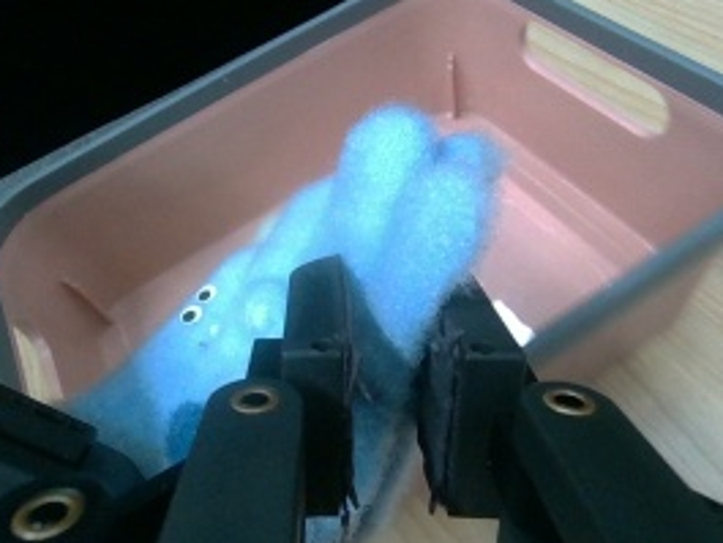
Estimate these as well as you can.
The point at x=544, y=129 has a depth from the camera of 0.300 meters.
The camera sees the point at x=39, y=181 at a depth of 0.254 meters.
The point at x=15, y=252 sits 0.252 meters from the camera.
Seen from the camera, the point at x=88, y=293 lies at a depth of 0.291 meters.
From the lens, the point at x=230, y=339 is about 0.106 meters away.
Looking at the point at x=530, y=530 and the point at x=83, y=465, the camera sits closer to the point at x=530, y=530.
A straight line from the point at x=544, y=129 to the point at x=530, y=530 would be 0.263 meters long.
